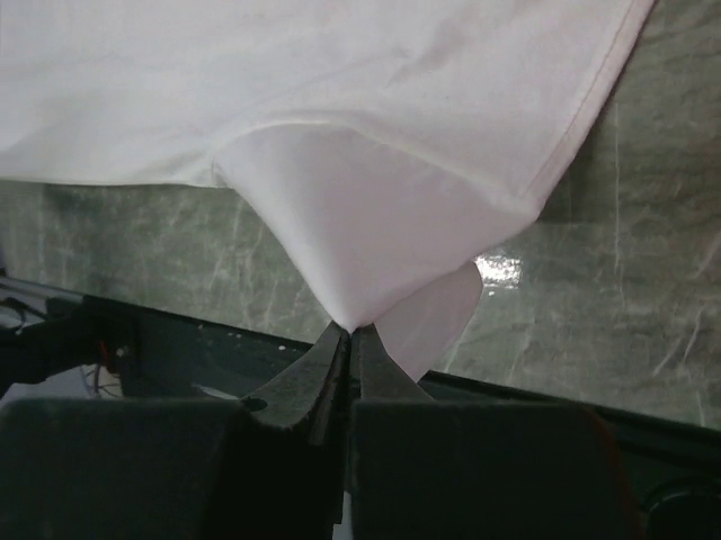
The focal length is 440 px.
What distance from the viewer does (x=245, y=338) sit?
1.296ft

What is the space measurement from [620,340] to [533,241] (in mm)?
70

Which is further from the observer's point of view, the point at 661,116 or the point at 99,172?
the point at 99,172

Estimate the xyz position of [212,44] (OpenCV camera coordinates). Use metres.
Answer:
(-0.121, -0.172, 0.338)

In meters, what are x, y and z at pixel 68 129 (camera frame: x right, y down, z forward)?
(-0.307, -0.140, 0.445)

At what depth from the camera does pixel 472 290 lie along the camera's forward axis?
0.699 ft

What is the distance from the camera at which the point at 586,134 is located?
0.221 meters

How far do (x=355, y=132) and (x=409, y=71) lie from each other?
4.7cm

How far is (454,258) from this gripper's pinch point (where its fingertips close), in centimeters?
8.4

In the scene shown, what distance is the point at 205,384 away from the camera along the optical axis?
434mm

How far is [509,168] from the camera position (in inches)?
9.08

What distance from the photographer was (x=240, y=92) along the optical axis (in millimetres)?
327

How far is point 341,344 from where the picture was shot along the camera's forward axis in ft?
0.367

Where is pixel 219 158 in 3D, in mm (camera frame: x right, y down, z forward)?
(-114, -83, 333)

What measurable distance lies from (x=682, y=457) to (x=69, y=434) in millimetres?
286

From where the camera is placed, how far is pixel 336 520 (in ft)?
0.274

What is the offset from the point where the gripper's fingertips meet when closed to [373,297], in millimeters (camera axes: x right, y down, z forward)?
(7, -8, 7)

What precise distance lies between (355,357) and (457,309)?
10.8 cm

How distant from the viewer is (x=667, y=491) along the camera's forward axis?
22.5 centimetres

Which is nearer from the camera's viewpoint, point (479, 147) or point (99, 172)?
point (479, 147)

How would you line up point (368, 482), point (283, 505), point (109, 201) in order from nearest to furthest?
1. point (368, 482)
2. point (283, 505)
3. point (109, 201)

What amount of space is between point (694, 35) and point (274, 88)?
0.793 feet

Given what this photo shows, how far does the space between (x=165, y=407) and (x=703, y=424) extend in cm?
27.5

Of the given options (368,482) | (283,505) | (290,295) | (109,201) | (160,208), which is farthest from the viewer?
(109,201)

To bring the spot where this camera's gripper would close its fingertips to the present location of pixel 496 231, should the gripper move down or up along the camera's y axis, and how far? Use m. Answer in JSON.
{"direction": "up", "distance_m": 0.037}

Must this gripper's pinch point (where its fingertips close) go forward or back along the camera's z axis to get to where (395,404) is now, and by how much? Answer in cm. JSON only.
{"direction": "back", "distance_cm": 11.5}
